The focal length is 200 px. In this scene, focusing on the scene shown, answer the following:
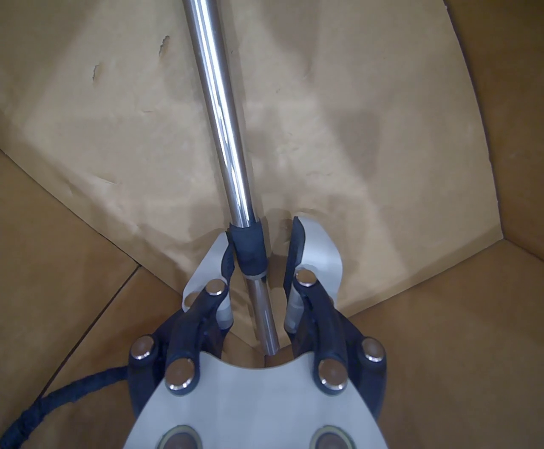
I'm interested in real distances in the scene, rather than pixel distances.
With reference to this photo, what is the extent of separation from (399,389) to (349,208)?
0.125 m

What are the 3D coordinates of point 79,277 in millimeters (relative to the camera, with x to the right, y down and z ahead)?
(-108, 29, 115)

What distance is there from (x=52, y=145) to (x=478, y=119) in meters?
0.237

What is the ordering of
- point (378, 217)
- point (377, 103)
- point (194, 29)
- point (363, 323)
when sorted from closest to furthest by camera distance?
point (194, 29) → point (377, 103) → point (378, 217) → point (363, 323)

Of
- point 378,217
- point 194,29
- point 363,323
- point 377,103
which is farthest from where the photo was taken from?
point 363,323

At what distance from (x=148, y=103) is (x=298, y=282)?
0.371 feet

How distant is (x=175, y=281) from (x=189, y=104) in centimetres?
12.4

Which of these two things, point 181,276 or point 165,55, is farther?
point 181,276

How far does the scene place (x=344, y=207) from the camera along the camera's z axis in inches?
5.08

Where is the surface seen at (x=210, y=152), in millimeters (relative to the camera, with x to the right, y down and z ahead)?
(-31, -41, 112)

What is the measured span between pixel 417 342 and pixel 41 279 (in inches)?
9.28

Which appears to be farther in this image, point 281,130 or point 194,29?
point 281,130

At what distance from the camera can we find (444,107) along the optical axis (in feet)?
0.325

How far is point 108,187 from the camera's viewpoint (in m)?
0.120

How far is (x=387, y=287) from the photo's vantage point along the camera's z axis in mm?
166

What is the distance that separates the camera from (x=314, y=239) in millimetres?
104

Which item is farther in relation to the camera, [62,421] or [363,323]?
[363,323]

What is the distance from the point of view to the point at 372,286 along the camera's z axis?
165 millimetres

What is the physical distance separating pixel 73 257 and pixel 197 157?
0.308 ft

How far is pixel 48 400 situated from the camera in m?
0.078

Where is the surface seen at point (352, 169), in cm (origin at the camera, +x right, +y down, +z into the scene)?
(5.0, -3.3, 11.7)

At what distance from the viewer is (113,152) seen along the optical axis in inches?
4.32

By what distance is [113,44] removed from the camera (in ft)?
0.277
